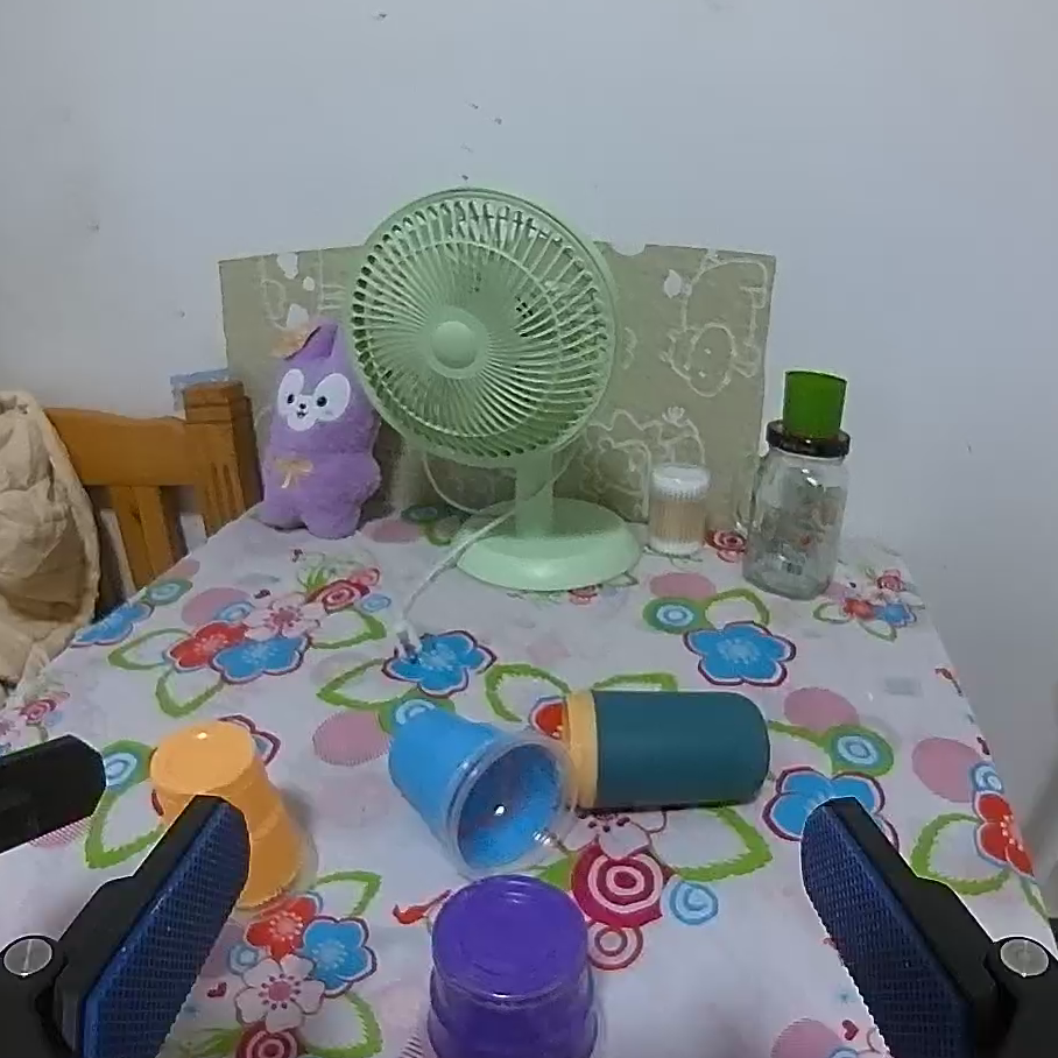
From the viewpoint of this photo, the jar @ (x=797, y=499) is 552 mm away.
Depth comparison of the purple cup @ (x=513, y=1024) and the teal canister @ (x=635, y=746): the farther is the teal canister.
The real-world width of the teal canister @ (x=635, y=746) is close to 61 mm.
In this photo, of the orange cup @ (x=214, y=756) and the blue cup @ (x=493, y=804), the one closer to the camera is the orange cup.
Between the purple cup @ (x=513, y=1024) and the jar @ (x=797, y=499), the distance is 469 mm.
